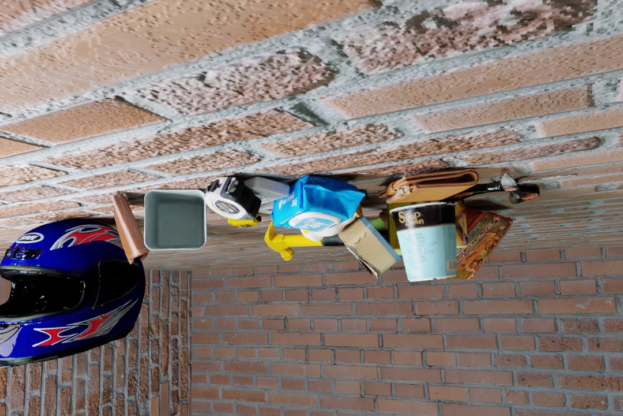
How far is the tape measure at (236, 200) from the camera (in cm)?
72.2
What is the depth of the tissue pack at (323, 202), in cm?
77.4
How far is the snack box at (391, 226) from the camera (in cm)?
96.6
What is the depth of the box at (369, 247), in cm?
93.5
